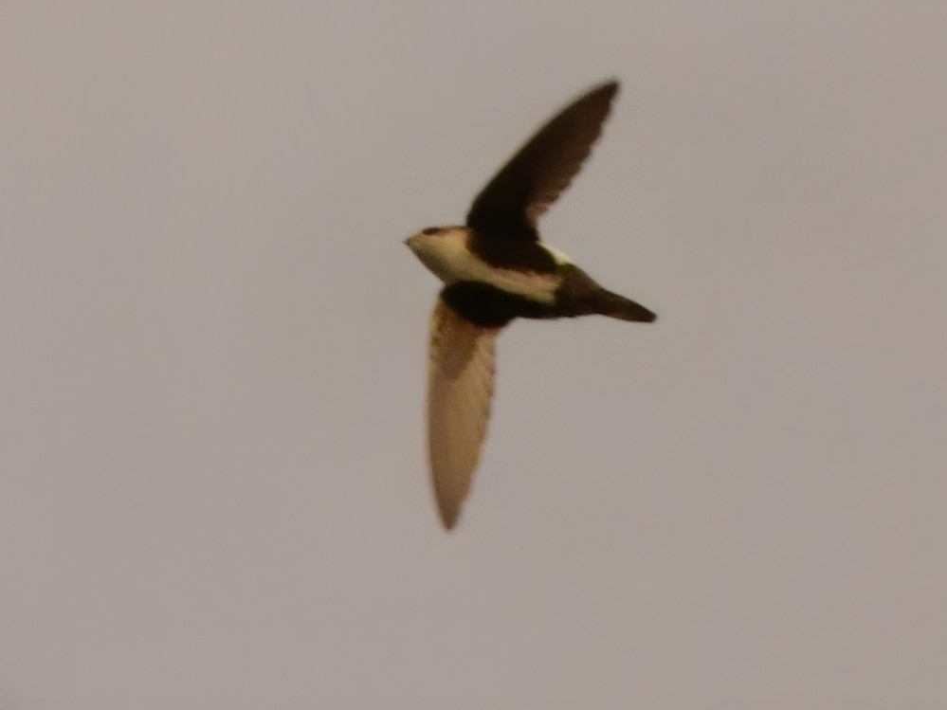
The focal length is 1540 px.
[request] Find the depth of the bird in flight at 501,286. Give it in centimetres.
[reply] Looks like 82.3 centimetres.
